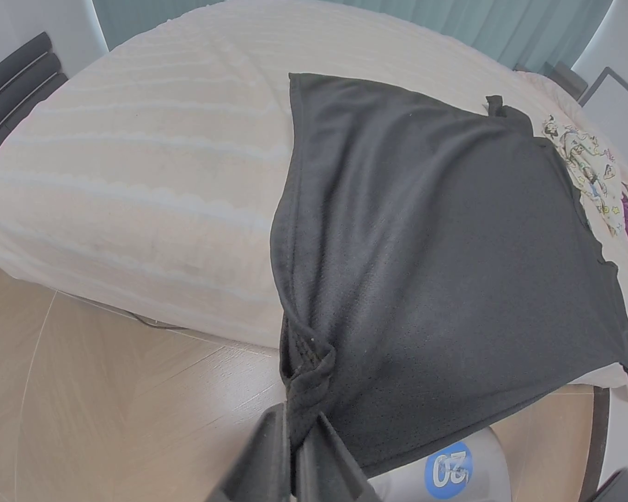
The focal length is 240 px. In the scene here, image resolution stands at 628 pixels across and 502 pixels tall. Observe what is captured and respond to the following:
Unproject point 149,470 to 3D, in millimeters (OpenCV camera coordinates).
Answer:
(-382, 506, 335)

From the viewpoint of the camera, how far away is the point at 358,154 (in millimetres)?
237

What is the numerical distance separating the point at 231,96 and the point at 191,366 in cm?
55.5

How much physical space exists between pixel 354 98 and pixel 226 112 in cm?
16.6

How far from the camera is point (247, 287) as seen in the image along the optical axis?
20.5cm

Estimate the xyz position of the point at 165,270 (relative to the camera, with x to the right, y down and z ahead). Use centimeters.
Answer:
(-14.2, 1.6, 20.5)

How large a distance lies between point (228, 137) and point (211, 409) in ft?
1.785

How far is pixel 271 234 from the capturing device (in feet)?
0.621

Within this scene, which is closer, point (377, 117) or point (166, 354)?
point (377, 117)

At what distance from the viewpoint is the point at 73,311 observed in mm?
488

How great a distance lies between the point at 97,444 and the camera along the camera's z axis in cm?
32.9

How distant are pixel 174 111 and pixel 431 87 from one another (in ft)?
1.495

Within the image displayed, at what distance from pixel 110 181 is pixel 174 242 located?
108 mm

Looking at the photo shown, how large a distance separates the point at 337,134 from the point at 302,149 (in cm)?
4.6

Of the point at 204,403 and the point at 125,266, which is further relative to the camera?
the point at 204,403

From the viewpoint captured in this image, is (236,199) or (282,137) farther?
(282,137)

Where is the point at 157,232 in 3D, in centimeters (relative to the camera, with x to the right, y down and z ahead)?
(-13.7, -2.0, 18.8)

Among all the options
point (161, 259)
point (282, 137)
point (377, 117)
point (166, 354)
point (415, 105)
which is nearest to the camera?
point (161, 259)

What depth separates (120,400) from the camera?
1.334 ft

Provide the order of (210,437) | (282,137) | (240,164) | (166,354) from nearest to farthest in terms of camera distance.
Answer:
(240,164) < (282,137) < (210,437) < (166,354)

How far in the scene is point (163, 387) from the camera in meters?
0.448

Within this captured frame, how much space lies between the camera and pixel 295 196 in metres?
0.203

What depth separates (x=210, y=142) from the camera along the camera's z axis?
0.231 metres
